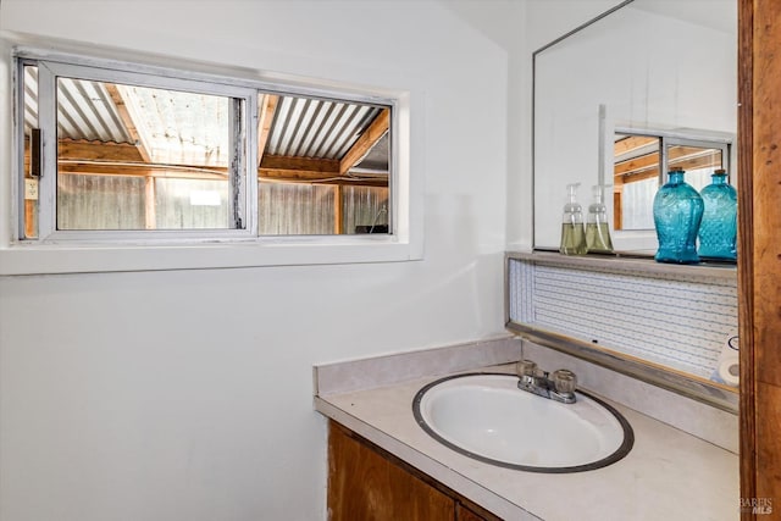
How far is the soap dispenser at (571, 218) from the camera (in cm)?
147.3
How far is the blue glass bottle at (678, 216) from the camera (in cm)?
111.4
